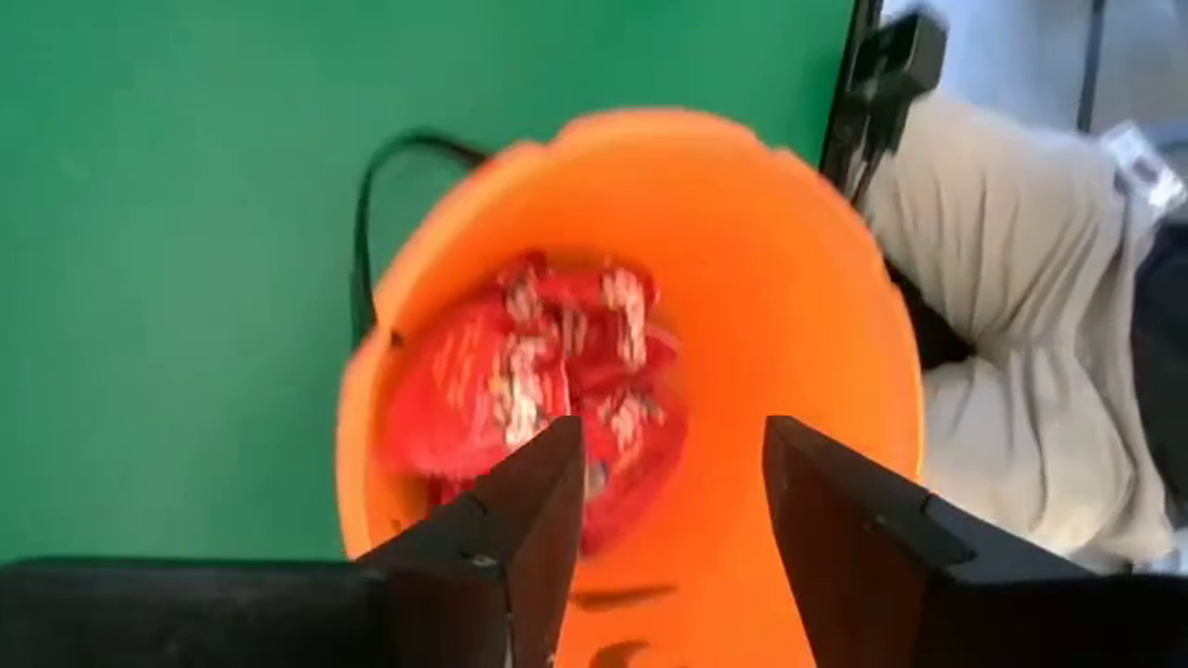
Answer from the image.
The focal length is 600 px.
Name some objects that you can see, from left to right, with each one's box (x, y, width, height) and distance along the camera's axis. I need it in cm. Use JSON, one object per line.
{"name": "orange plastic bucket", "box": [338, 109, 585, 559], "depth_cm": 22.7}
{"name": "red snack package", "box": [381, 295, 189, 184], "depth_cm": 24.0}
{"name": "red snack package", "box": [496, 252, 55, 80], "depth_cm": 26.3}
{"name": "red snack package", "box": [536, 267, 123, 104], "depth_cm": 26.4}
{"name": "red snack package", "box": [581, 388, 106, 167], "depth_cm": 27.6}

